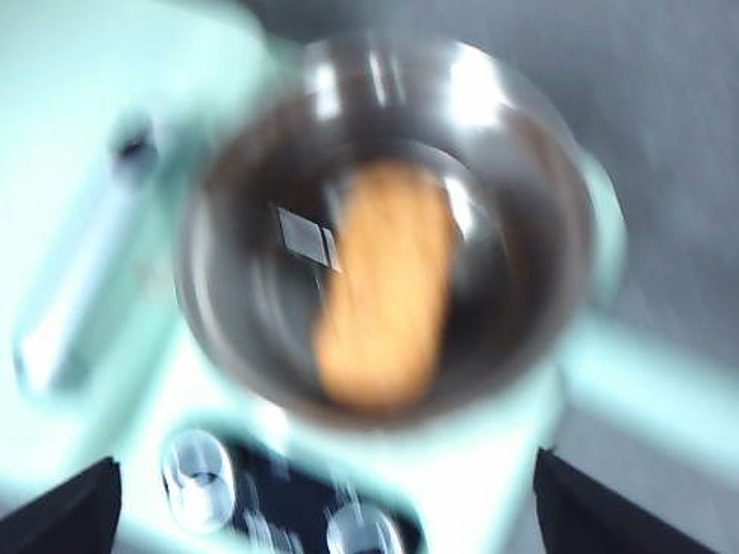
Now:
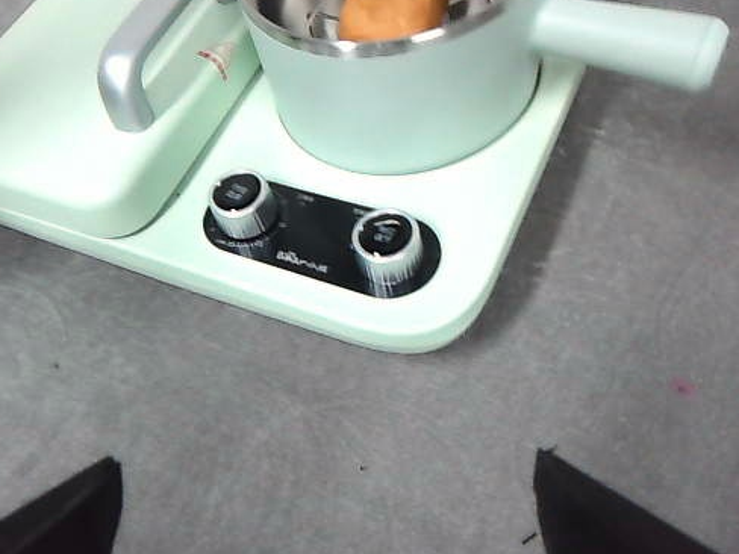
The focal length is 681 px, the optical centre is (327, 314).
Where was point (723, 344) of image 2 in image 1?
out of view
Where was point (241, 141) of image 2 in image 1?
[195, 359]
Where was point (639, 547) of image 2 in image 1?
on the gripper
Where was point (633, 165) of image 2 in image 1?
hidden
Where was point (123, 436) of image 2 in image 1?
out of view
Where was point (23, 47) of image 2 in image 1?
out of view
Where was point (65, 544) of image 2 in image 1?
on the gripper
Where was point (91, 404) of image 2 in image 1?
out of view
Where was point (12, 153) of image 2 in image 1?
out of view
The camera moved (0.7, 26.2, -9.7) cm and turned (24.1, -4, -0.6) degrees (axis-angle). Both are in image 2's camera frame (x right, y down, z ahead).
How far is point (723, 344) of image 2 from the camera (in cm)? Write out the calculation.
Same point in image 1: out of view, so can't triangulate
Depth by eye: about 34.5 cm
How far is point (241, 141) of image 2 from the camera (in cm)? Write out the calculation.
Same point in image 1: (195, 359)
Lens distortion: small
Without the rotation = (195, 359) rotated by (-24.1, 4, 0.6) degrees = (229, 670)
Shift in y = 670 - 141 = 529 px
Pixels from centre = 670 - 314 = 356 px
Depth = (focal length * move down - pixels from centre * move ahead) / shift = (681 * 26.2 - 356 * (-9.7)) / 529 = (17842.2 - (-3453.2)) / 529 = 21295.4 / 529 = 40.3 cm
